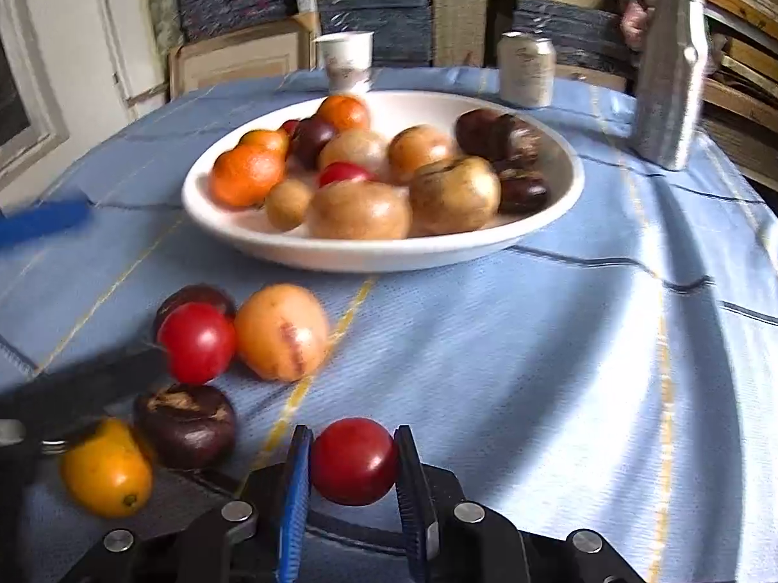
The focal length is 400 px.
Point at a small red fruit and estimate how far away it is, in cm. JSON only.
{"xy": [354, 462], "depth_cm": 10.4}
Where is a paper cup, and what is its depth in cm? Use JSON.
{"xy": [345, 61], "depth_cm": 40.0}
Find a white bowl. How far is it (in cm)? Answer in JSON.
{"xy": [544, 221], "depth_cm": 15.6}
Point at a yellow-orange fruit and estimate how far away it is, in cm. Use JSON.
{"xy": [106, 468], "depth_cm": 10.7}
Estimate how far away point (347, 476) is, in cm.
10.3
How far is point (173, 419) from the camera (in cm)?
11.9
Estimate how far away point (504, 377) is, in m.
0.148
